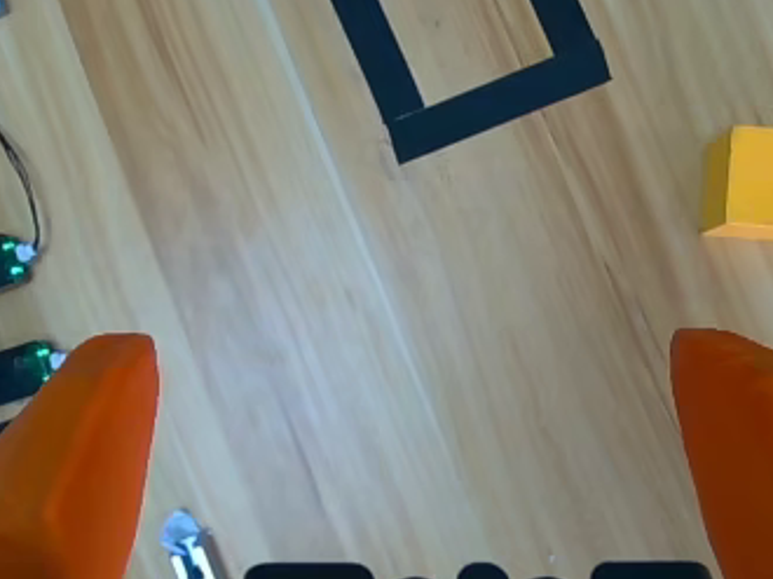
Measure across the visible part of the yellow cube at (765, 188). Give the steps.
Real size ≈ 4.5 cm
Edges: (765, 127), (765, 240)
Size in pixels = 240 - 127 = 113 px
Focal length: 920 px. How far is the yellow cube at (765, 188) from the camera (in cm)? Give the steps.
Distance = focal length · real size / size in pixels = 920 · 4.5 / 113 = 36.6 cm
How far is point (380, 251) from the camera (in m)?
0.415
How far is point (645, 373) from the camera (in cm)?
40.4
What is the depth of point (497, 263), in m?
0.411
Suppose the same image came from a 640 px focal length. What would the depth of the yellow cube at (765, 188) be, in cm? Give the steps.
Distance = focal length · real size / size in pixels = 640 · 4.5 / 113 = 25.5 cm
